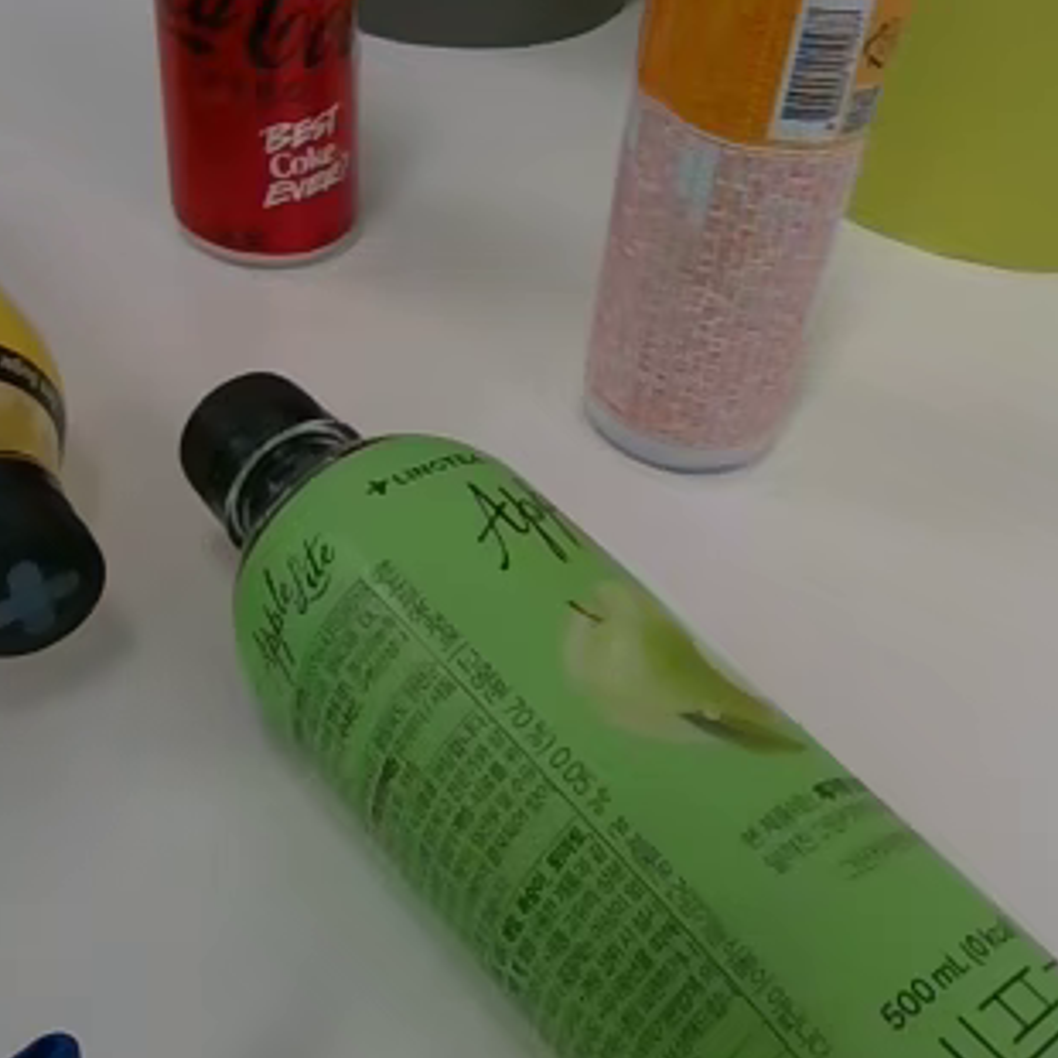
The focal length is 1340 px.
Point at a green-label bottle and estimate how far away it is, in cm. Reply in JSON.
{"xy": [639, 895], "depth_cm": 18.4}
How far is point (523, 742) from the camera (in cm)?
19.6
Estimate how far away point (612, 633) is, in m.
0.207
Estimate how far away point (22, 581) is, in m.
0.235
